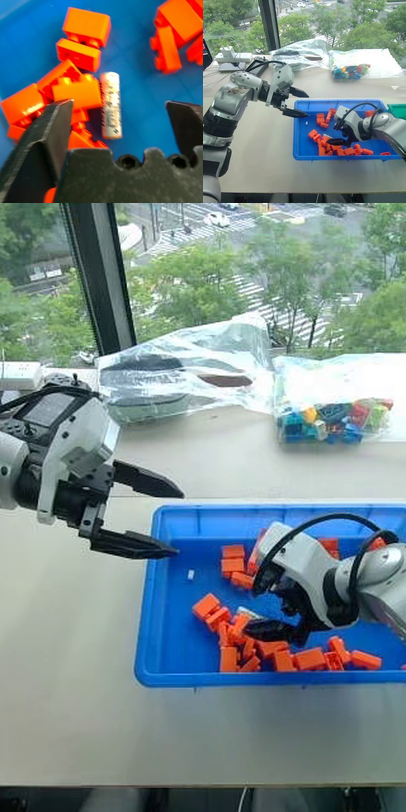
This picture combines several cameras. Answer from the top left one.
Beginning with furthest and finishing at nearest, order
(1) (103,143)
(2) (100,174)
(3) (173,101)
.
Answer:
(1) (103,143) → (3) (173,101) → (2) (100,174)

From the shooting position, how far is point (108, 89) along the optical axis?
0.407 ft

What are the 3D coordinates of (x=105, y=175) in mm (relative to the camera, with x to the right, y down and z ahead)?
(1, 22, 48)

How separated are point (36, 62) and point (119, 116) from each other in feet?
0.288

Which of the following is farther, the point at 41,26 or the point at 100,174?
the point at 41,26

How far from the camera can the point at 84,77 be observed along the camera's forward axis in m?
0.121

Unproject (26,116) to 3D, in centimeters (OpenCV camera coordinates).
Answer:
(-5.4, 1.1, 12.1)

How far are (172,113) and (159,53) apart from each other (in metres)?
0.054

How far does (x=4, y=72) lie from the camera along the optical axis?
0.151m

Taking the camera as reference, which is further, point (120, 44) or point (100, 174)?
point (120, 44)

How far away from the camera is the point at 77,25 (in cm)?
12.8

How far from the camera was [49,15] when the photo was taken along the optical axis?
6.04 inches

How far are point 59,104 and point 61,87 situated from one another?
3.4 centimetres

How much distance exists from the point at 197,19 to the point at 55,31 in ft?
0.384

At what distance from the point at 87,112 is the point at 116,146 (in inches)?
1.39

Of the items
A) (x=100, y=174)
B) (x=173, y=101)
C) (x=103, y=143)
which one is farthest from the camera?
(x=103, y=143)

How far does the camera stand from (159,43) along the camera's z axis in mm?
124

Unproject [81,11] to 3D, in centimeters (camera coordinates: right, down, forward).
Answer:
(-1.5, -6.9, 12.9)

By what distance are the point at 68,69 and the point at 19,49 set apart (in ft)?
0.206

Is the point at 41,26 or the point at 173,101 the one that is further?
the point at 41,26

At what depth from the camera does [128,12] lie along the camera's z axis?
145 mm

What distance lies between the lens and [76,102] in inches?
4.66

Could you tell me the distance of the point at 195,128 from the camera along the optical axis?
0.072 m
